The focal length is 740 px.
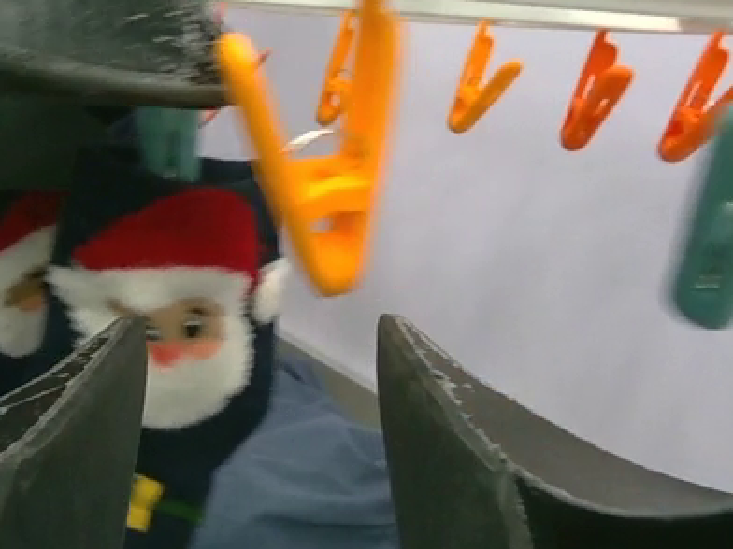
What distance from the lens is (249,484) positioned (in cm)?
51.5

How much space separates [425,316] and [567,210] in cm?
18.2

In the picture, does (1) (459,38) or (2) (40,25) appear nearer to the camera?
(2) (40,25)

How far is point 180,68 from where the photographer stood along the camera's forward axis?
0.131 metres

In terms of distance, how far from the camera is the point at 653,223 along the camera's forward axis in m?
0.614

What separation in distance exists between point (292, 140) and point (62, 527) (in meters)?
0.703

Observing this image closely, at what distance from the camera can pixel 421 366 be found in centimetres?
11.7

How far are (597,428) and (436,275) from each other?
0.652 feet

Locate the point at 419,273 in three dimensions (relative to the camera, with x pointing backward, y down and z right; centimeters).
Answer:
(-73.8, -0.2, 5.1)

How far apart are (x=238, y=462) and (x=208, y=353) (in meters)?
0.358

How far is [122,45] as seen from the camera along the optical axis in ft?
0.409

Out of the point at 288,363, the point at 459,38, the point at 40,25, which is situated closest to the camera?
the point at 40,25

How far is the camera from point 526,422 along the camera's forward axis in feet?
0.320

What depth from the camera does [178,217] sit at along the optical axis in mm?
186

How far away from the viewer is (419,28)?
65.1 cm

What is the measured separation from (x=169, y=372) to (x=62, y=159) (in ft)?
0.223

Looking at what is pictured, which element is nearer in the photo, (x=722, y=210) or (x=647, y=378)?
(x=722, y=210)

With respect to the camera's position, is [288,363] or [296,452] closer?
[296,452]

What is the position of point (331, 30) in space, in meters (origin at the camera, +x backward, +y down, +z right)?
(-0.700, -0.237, -0.034)

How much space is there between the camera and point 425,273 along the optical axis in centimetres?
73.6

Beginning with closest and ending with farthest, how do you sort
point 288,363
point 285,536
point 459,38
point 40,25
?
point 40,25 → point 285,536 → point 459,38 → point 288,363

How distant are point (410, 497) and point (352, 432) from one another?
1.530 feet

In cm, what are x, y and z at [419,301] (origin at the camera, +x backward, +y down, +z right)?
(-74.8, 2.6, 5.1)
